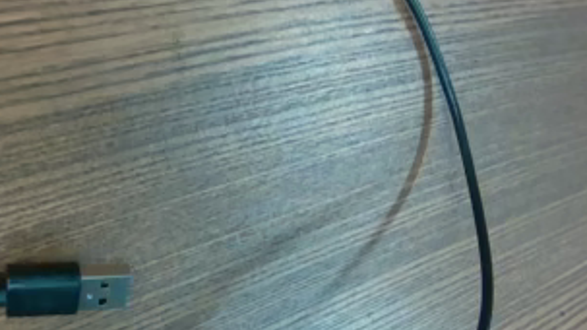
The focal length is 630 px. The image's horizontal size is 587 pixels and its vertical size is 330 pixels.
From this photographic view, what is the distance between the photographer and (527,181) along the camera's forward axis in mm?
280

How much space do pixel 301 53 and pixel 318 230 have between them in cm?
5.6

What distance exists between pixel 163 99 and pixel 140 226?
0.114 ft

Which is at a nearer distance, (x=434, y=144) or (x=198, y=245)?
(x=198, y=245)

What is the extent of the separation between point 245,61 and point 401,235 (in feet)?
0.294

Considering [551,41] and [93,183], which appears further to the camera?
[551,41]

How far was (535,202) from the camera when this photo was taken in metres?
0.285

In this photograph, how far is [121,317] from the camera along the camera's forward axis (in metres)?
0.164

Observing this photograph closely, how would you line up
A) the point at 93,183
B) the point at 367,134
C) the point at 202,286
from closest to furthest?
the point at 93,183 → the point at 202,286 → the point at 367,134

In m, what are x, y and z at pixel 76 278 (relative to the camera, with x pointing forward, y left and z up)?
(0.142, 0.051, -0.027)

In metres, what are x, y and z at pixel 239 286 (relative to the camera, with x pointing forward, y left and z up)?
(0.189, 0.017, -0.037)

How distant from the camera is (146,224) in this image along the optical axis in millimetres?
168

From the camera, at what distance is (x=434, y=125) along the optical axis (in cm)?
24.1

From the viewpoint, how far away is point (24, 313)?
0.141m

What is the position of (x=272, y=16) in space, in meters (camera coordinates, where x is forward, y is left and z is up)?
(0.193, 0.007, 0.044)

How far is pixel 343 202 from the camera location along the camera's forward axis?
0.702ft

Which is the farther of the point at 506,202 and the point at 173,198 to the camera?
the point at 506,202

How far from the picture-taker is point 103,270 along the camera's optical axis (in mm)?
161

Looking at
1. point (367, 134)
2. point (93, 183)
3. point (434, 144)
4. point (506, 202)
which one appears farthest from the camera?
point (506, 202)

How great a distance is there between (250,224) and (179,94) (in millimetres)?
45

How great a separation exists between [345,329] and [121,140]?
0.104m

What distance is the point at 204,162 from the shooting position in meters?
0.180

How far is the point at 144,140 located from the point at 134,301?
0.144 ft
